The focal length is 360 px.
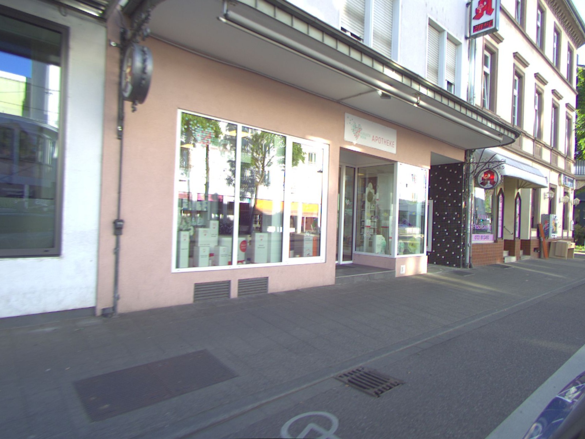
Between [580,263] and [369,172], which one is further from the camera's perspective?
[580,263]

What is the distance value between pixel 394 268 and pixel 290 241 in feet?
10.1

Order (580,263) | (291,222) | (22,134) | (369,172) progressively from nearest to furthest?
(22,134) → (291,222) → (369,172) → (580,263)

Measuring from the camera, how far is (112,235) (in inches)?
177

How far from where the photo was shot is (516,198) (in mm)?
14647

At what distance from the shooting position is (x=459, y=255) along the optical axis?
11433mm

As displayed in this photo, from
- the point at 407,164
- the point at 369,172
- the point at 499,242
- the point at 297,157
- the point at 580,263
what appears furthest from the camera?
the point at 580,263

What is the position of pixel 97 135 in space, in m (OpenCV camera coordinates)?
(-2.41, -0.99, 4.36)

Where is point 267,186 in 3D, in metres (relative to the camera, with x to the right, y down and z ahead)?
(-0.45, -0.56, 6.42)

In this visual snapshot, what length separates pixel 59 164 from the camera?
4043mm

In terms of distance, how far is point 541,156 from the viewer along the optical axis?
52.9ft

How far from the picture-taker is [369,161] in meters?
9.46

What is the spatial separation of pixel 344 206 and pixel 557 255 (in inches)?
536

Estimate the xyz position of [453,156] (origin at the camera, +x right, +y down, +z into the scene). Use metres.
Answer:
(4.79, -1.80, 11.00)

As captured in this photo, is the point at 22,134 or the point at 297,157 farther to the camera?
the point at 297,157

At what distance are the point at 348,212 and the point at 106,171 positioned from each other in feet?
21.4

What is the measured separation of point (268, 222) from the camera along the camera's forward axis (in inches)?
253

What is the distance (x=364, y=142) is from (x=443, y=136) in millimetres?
3521

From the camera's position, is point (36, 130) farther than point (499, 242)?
No

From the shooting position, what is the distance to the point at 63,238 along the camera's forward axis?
4136mm

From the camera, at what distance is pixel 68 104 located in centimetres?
409

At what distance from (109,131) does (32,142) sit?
0.86 m

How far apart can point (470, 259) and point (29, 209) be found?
36.8 feet
